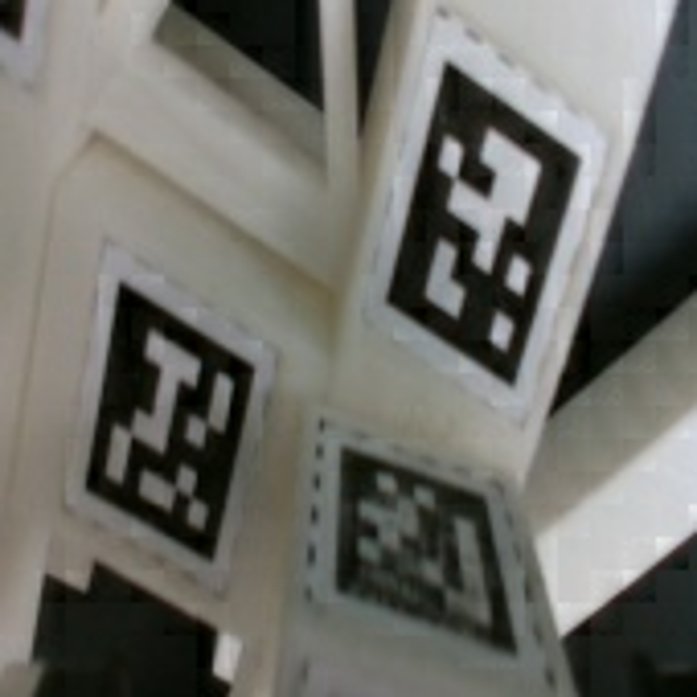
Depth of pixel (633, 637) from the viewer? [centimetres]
22.2 centimetres

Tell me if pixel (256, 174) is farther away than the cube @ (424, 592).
Yes

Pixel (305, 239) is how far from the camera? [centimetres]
9.8 centimetres

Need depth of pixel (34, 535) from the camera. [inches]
3.9 inches

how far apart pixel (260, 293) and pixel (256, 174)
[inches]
0.4 inches

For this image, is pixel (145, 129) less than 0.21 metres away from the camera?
Yes

